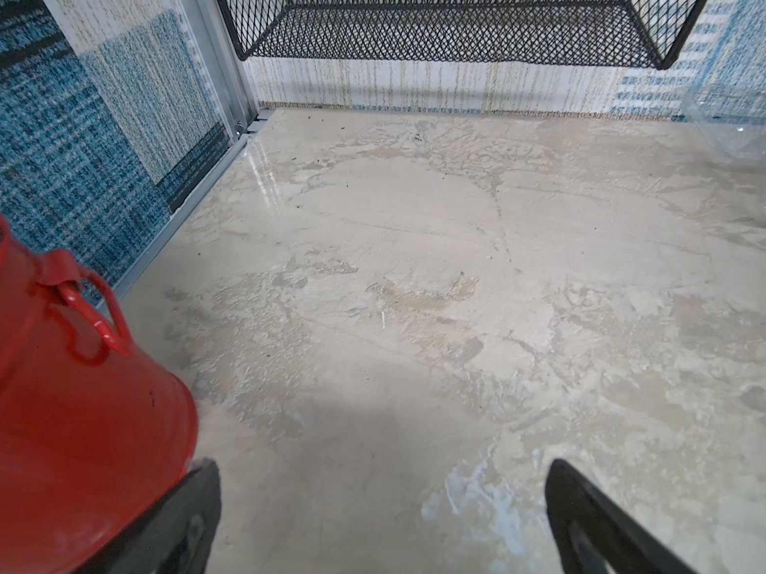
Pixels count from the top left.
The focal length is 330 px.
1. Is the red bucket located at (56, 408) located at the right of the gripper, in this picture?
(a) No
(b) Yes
a
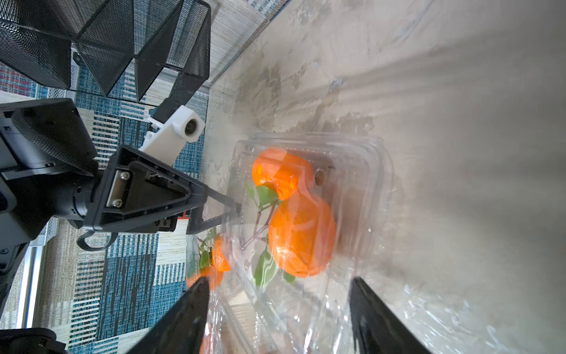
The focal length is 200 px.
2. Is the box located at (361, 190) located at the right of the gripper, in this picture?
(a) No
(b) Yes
b
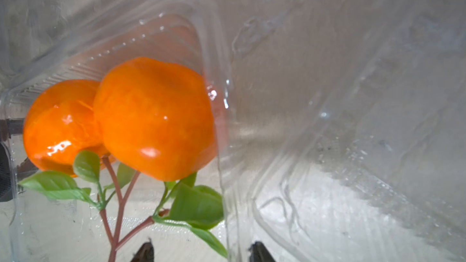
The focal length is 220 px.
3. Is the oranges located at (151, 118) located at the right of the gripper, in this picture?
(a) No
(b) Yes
a
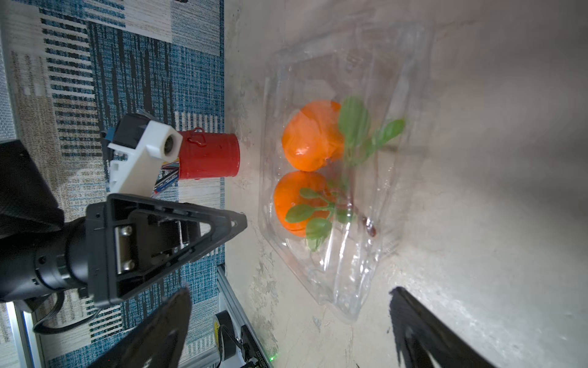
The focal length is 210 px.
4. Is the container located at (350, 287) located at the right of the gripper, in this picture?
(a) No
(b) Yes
b
